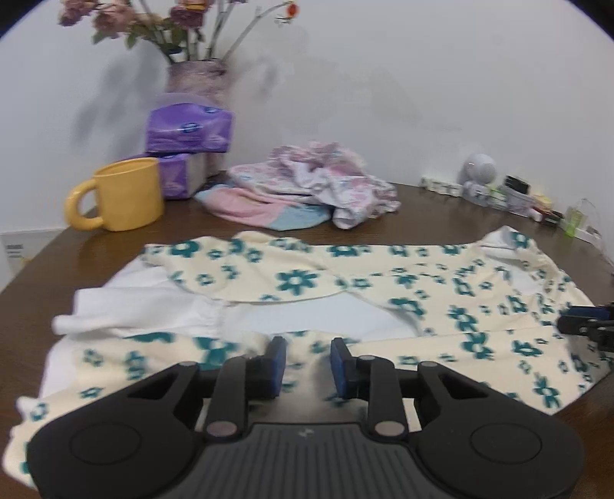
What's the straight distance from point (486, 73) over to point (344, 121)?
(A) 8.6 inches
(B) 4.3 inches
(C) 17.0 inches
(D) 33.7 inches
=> C
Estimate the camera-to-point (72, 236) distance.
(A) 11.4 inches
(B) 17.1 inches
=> A
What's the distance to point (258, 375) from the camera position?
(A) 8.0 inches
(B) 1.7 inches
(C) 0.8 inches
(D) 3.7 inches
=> D
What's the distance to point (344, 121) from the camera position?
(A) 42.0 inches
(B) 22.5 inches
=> B
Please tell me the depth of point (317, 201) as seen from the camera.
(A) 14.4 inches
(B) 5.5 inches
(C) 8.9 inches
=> A
